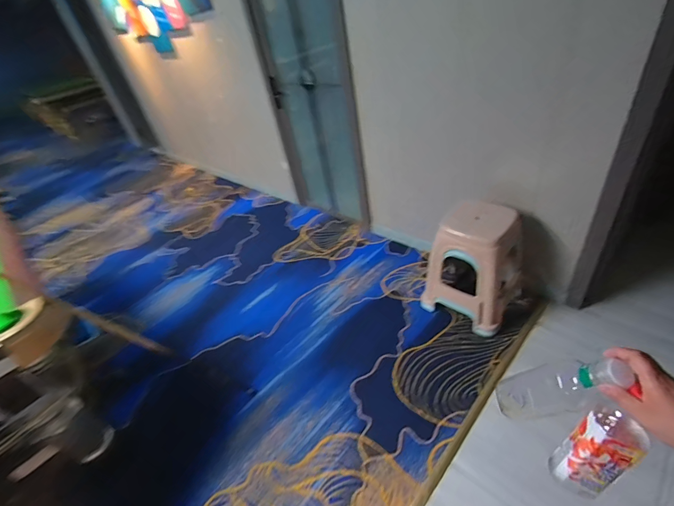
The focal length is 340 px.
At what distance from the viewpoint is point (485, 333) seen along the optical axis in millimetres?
1620

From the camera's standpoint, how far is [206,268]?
2.519 meters

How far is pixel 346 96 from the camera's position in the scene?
2.039m

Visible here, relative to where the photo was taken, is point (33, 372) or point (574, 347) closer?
point (33, 372)

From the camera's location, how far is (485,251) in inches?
56.88

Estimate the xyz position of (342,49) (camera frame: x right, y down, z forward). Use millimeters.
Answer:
(30, -1094, 1832)

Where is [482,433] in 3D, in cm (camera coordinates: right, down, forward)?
(54.9, 68.4, 129.0)

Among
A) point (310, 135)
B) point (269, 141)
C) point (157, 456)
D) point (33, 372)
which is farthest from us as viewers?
point (269, 141)

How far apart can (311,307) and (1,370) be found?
1.282 meters

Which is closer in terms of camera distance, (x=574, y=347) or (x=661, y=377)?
(x=661, y=377)

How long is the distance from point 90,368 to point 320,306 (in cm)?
116.9

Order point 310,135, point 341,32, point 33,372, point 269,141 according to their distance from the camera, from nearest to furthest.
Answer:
point 33,372 → point 341,32 → point 310,135 → point 269,141

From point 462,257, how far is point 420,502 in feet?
3.068

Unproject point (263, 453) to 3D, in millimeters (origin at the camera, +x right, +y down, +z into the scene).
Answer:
(-309, 838, 1429)

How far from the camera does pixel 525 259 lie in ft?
5.005

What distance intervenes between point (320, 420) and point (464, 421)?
59.9cm

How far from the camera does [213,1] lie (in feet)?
7.416

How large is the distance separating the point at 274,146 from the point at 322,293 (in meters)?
1.391

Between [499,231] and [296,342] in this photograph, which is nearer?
[499,231]

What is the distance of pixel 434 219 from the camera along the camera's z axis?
6.616ft

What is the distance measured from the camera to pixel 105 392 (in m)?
1.641

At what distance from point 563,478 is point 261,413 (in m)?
1.308

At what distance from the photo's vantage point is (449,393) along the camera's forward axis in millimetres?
1471
